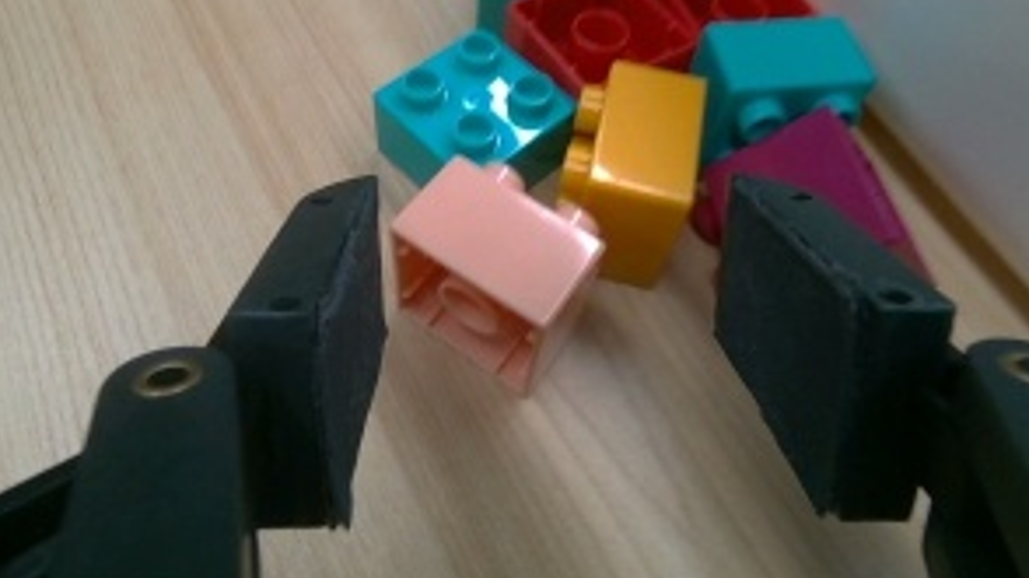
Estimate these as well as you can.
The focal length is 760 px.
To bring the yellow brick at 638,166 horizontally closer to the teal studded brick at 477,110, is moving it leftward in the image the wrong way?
no
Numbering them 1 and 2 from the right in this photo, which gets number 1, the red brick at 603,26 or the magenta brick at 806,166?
the magenta brick
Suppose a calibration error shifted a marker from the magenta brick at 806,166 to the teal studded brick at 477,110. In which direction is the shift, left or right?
left
